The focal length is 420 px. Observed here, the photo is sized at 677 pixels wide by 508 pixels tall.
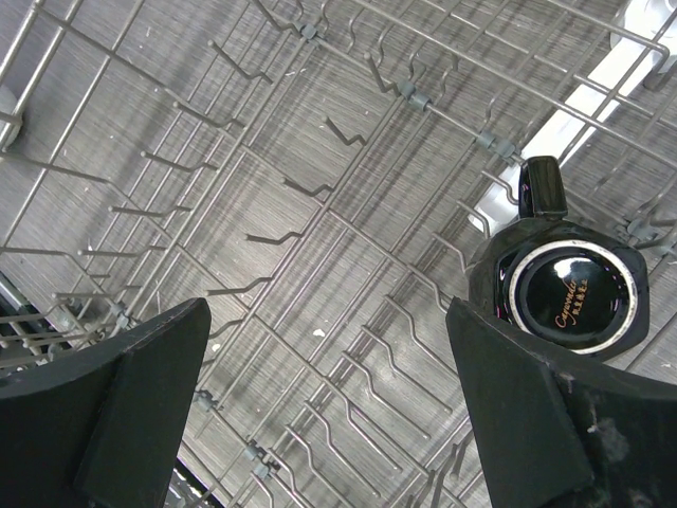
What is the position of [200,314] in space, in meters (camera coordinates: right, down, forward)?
(-0.045, 0.019, 0.141)

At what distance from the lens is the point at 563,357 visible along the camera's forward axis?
9.1 centimetres

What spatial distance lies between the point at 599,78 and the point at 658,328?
0.180 m

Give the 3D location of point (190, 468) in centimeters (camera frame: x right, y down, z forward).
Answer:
(-13.7, 20.2, 39.8)

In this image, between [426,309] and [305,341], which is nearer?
[426,309]

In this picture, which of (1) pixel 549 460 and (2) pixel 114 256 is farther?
(2) pixel 114 256

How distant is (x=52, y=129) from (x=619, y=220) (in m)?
0.571

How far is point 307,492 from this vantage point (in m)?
0.354

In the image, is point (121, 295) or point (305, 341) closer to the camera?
point (305, 341)

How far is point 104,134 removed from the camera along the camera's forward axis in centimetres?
45.5

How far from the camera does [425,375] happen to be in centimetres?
33.5

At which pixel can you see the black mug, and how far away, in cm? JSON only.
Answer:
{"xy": [570, 289], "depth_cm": 16.9}

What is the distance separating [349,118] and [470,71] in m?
0.106

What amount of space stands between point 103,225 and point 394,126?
326mm

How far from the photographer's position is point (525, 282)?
6.76 inches

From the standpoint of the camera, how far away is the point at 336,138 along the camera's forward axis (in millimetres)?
370

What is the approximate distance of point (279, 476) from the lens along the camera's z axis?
36.5cm

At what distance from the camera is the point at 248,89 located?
400 millimetres
